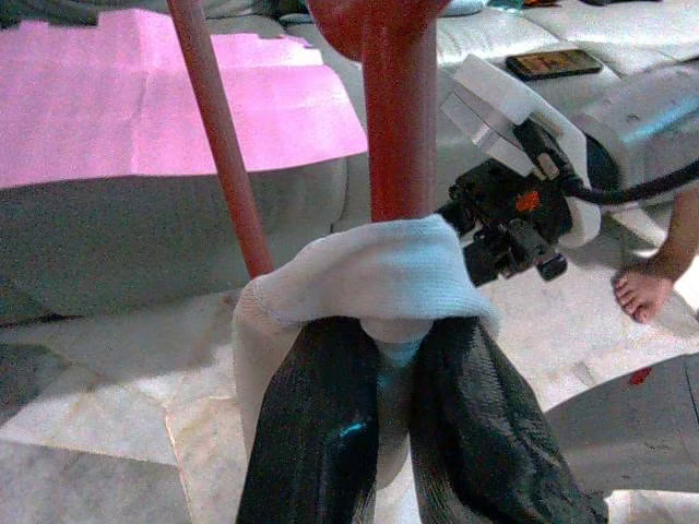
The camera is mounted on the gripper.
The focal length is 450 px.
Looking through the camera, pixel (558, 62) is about 802 mm away.
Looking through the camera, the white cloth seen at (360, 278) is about 69 mm away.
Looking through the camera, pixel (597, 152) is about 221 mm away.
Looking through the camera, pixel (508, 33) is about 918 mm away.
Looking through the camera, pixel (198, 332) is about 882 mm away.
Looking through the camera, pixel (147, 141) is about 575 mm away.
